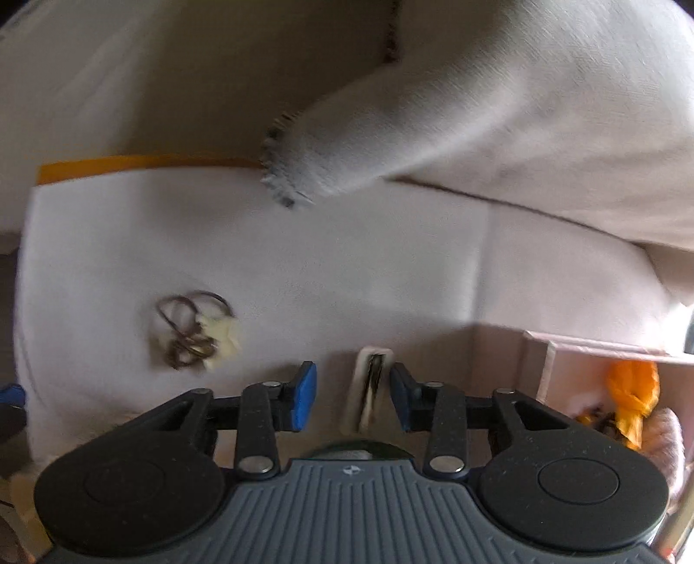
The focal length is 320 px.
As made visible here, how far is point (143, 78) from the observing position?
21.9cm

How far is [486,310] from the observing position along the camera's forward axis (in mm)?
171

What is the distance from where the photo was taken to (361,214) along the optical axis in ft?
0.55

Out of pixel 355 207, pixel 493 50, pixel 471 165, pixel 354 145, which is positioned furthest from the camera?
pixel 355 207

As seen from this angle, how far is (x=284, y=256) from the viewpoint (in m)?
0.17

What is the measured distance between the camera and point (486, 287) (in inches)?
6.72

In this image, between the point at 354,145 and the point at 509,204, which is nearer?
the point at 354,145

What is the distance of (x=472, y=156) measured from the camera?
0.11 m

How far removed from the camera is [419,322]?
170 mm

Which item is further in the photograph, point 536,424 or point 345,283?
point 345,283

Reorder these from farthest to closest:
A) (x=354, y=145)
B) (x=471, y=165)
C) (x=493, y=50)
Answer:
1. (x=471, y=165)
2. (x=354, y=145)
3. (x=493, y=50)

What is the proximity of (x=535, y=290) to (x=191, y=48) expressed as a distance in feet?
1.20

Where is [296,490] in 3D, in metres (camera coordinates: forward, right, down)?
(0.050, -0.010, 0.035)

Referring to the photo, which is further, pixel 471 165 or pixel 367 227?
pixel 367 227

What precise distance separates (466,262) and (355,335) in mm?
73

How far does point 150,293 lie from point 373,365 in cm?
13.4

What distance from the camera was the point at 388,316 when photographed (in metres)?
0.17

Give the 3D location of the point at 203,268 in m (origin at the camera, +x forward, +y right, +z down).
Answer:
(0.164, -0.081, -0.014)

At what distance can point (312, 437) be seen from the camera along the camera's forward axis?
0.17 metres

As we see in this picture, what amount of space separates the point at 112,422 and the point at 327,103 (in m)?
0.23

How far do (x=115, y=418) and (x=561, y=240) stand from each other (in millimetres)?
313

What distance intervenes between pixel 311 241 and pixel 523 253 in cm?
12.2

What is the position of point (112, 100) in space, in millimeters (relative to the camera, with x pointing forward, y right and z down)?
(218, -247, -201)
